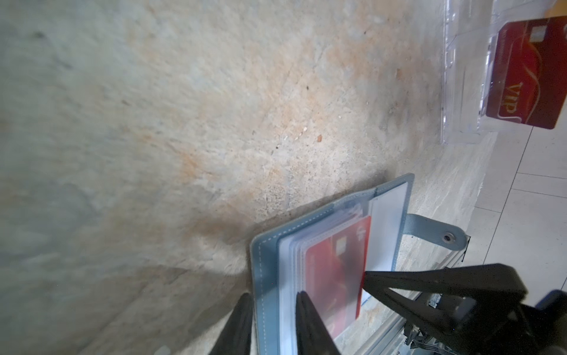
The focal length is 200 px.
(1) How much distance lies between pixel (301,230) and pixel (234,211), point to point, in centimeters? Leave out the unit.
Solution: 3.7
(2) How far into the scene is pixel (504,314), counting from the camera, in centimeters? Leave out the unit.
Solution: 10.9
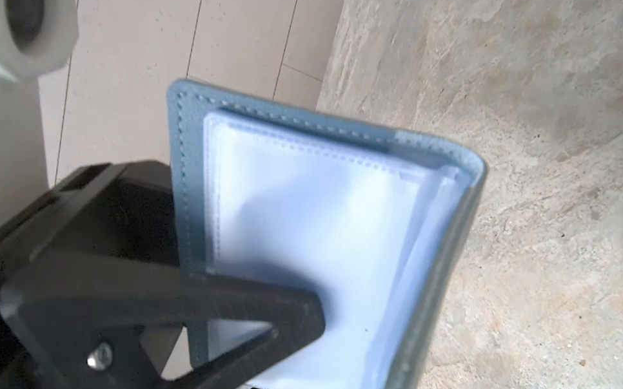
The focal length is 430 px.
(3) How much distance lies between pixel (456,2) and pixel (295,362), point to point, in centimeters? Leave out the unit.
Solution: 37.5
(4) How far into the scene is pixel (456,2), counting from the camera, in centimeters? Leave out the unit.
Solution: 41.8
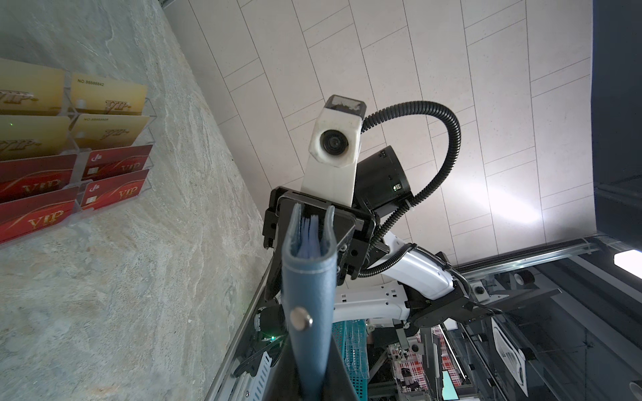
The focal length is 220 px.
(5) How much distance lies between pixel (120,198) and pixel (176,100), point to point, in centimeters? Leave out the unit.
Solution: 29.4
(6) How far into the scene is pixel (267,160), counting from the camera, in centimeters? Leave out the unit.
Solution: 73.2
